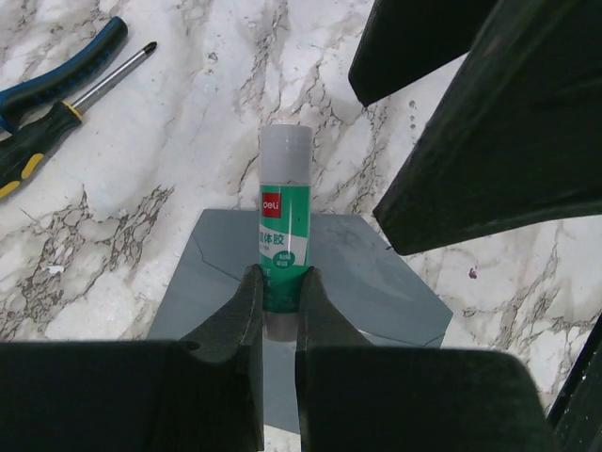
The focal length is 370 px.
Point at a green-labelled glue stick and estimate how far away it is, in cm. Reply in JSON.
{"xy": [285, 145], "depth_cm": 13.0}
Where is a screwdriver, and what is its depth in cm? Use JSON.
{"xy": [32, 145], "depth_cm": 22.6}
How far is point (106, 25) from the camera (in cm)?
24.4
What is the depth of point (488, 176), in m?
0.064
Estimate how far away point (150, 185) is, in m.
0.259
